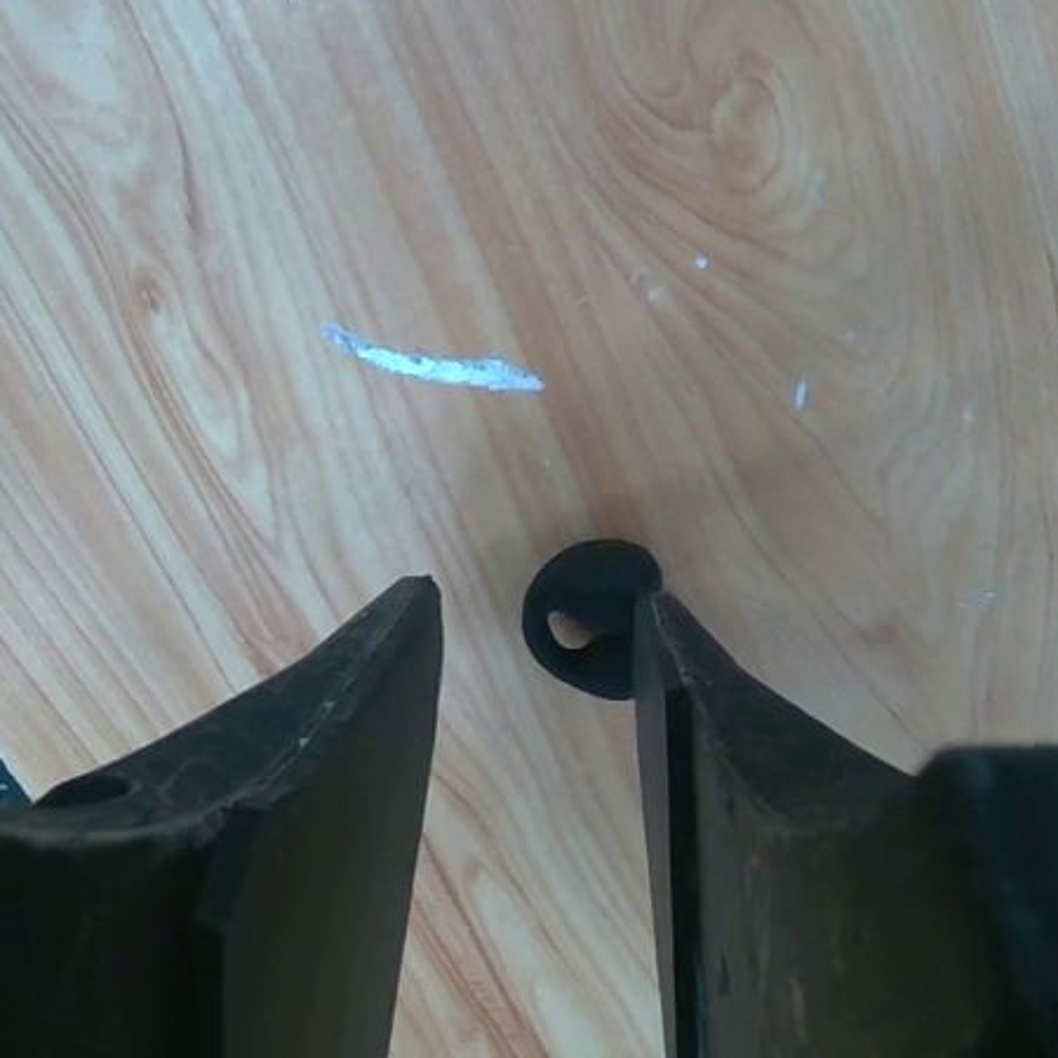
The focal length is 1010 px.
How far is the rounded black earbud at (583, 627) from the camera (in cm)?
17.4
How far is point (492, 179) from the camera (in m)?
0.145
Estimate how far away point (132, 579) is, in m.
0.173
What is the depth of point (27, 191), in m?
0.150
